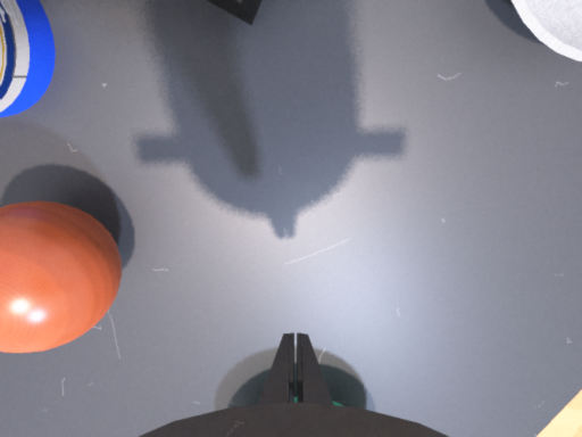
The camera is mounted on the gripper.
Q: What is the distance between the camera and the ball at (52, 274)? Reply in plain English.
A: The photo places the ball at (52, 274) at a depth of 11.5 centimetres.
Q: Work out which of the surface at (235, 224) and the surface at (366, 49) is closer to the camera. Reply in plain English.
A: The surface at (235, 224) and the surface at (366, 49) differ in depth, and the closer of them is the surface at (366, 49).
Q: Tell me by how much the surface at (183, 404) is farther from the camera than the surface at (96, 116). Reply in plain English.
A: The additional distance from the camera to the surface at (183, 404), beyond the surface at (96, 116), is 6.0 centimetres.
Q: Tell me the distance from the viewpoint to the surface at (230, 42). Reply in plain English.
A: The surface at (230, 42) sits 13.4 centimetres from the camera.
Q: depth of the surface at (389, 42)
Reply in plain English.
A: The surface at (389, 42) lies at roughly 13.6 centimetres from the camera.
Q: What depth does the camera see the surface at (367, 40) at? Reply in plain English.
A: The surface at (367, 40) sits 13.6 centimetres from the camera.
